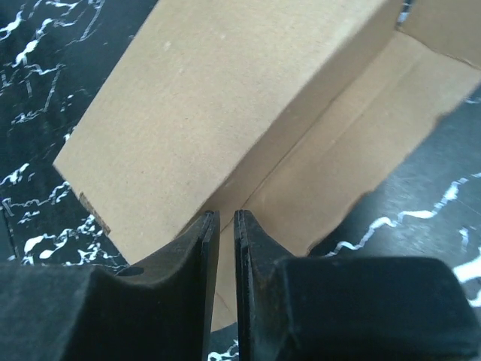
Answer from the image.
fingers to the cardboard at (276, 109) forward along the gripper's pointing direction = 0.8 inches
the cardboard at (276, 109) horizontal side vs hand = right
